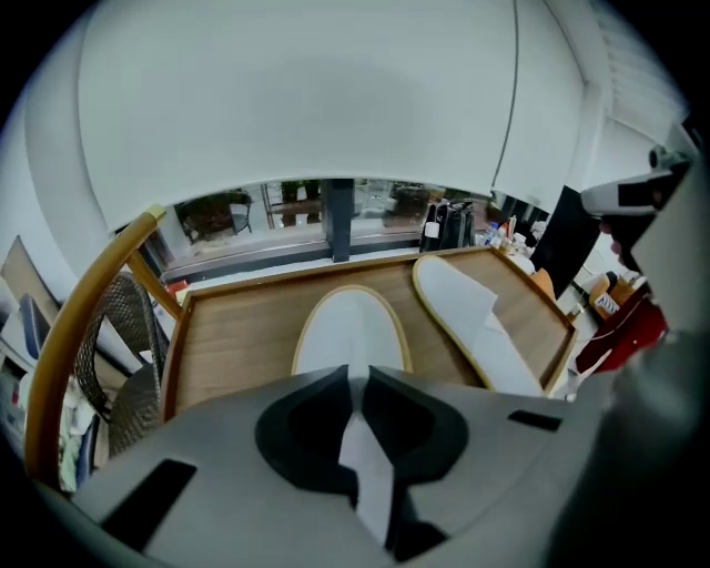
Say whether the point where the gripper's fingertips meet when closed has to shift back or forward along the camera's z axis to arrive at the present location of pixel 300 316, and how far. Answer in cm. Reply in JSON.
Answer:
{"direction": "forward", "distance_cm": 9.3}

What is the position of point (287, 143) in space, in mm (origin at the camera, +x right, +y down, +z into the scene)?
(-186, -391, 367)

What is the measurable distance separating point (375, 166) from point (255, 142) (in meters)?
0.372

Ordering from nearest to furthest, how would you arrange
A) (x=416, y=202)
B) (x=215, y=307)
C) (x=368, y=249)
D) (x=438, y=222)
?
(x=215, y=307) < (x=438, y=222) < (x=368, y=249) < (x=416, y=202)

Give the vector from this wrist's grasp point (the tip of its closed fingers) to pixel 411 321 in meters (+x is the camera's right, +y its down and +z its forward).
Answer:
(0.066, -0.004, 0.103)

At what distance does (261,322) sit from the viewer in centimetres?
19.2

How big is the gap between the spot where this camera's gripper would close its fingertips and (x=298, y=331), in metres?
0.108

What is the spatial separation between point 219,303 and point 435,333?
11.76 inches

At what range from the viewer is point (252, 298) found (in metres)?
0.213

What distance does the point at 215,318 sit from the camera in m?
0.183

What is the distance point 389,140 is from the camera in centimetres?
44.2

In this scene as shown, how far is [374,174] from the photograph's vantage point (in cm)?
51.0

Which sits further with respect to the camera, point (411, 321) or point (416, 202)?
point (416, 202)

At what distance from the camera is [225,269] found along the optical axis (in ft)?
2.085

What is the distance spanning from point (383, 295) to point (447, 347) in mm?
111

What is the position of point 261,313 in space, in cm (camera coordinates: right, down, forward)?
(-12.2, 3.8, 20.0)

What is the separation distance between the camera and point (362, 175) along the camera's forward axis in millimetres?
500

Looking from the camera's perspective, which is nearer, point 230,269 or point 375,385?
point 375,385

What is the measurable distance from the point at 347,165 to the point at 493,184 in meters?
0.845

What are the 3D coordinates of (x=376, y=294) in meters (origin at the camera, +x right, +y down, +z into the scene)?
(0.030, 0.014, 0.230)

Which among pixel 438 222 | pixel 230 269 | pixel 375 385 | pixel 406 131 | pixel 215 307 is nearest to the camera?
pixel 375 385

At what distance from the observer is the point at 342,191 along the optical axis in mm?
556

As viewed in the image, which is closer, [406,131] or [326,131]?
[326,131]

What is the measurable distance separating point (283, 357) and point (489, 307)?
0.255m

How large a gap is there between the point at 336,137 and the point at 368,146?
10.7 centimetres

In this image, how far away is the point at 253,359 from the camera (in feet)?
0.519

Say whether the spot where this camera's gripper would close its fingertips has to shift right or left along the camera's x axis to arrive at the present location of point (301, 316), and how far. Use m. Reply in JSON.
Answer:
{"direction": "left", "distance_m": 0.075}
